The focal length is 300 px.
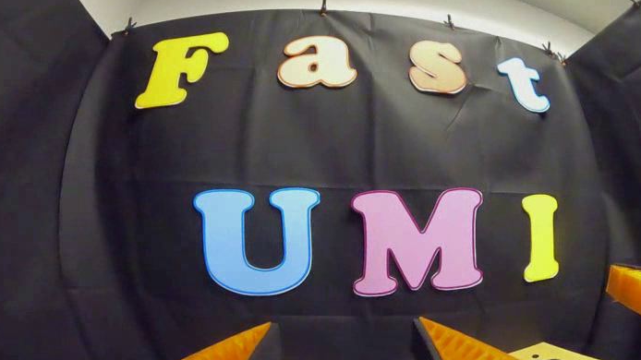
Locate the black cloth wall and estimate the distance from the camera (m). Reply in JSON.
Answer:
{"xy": [344, 162], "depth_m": 0.805}

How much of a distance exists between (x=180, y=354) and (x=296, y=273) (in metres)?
0.527

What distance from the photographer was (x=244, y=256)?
75.5 centimetres

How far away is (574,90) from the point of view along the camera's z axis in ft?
2.586

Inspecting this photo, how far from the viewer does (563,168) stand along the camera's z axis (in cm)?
74.1

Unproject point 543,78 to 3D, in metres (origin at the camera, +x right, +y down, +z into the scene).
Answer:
(0.810, -0.452, 0.802)

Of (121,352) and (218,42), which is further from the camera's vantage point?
(218,42)

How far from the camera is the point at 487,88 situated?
0.813m

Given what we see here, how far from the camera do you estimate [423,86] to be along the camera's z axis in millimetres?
836

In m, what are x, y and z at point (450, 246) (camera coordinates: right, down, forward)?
(0.353, 0.205, 0.730)

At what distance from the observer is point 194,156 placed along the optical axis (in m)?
0.816

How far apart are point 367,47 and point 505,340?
3.833 feet

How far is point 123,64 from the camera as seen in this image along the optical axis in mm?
894

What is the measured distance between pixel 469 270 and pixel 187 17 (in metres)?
1.523

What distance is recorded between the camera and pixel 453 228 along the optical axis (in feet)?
2.418

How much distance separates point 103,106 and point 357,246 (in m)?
1.011
